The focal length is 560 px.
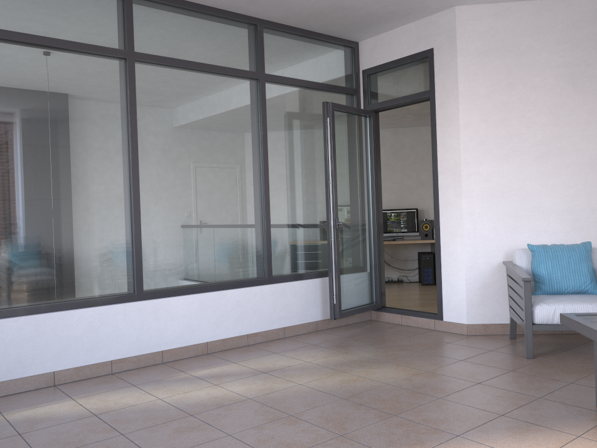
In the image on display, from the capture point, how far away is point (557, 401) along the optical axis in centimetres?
315

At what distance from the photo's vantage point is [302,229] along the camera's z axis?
17.5 feet

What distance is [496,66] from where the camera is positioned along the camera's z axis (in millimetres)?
4865

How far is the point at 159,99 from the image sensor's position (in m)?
4.41

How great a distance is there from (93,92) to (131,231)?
41.7 inches

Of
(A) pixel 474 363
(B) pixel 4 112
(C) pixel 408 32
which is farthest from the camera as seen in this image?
(C) pixel 408 32

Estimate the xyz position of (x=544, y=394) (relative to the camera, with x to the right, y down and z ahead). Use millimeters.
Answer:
(1448, 1001, 3288)

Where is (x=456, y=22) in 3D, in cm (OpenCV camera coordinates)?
(139, -177, 489)

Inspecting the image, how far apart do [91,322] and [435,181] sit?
316 centimetres

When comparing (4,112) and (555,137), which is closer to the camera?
(4,112)

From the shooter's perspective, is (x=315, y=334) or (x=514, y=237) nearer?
(x=514, y=237)

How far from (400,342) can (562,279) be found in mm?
1377

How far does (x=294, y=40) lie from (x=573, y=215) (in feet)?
9.77

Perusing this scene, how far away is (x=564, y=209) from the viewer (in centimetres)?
483

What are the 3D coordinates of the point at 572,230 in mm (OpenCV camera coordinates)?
(2370, 54, 4820)

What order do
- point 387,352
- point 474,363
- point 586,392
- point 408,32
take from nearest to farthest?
point 586,392, point 474,363, point 387,352, point 408,32

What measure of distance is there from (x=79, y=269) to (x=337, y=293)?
2.26 meters

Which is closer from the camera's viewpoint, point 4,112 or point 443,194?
point 4,112

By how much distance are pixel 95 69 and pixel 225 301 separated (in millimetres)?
2086

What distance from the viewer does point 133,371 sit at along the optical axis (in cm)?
413

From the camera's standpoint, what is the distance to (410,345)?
4.63 m

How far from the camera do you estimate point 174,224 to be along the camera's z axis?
448 cm

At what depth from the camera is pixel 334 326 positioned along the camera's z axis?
18.0 ft
